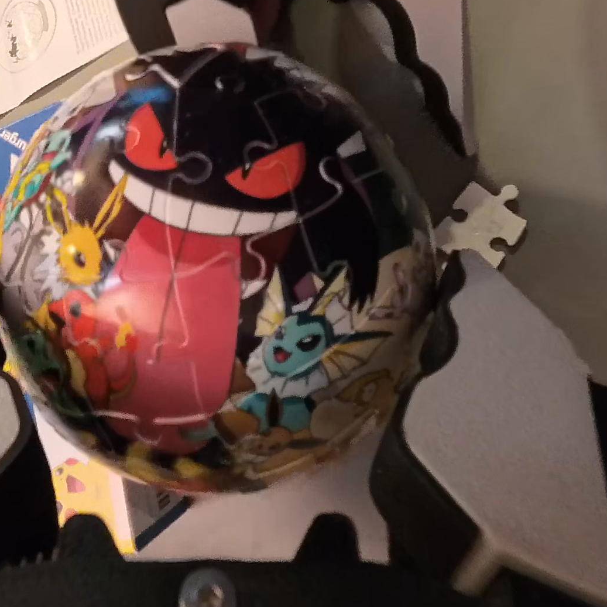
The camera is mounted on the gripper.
Let me know how far beyond pixel (421, 303) pixel (299, 30) sits along the viewing direction. Give it in cm. Roughly is fine. Number only. 10
For this image, is pixel (70, 2) less than 18 centimetres away from the camera? No.
Taking depth into account, what's the distance between pixel (299, 30) and pixel (323, 235) (cm)? Roughly is fine. Number only. 17
Depth to pixel (539, 323), please. Give it in cm. Roughly is fine. Number only. 10
Tell me the distance from the camera to pixel (323, 235). Give it in cm. Roughly is fine. Number only. 9
Estimate the distance from the camera to pixel (514, 358). Give it in cm. Roughly is fine. Number only. 9
Please tell me the depth of pixel (89, 182) as seen from the camera. Give it in cm. Roughly is fine. Number only. 9
